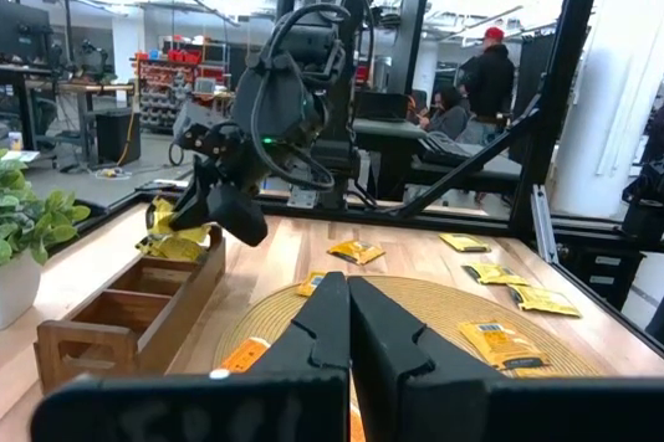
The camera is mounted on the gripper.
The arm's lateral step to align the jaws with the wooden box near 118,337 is 15.7 cm left.
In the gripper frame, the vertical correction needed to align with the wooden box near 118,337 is 12.8 cm down.
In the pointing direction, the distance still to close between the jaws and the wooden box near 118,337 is 15.6 cm.
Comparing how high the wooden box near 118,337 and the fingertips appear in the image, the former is lower.
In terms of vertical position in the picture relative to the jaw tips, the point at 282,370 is further down.
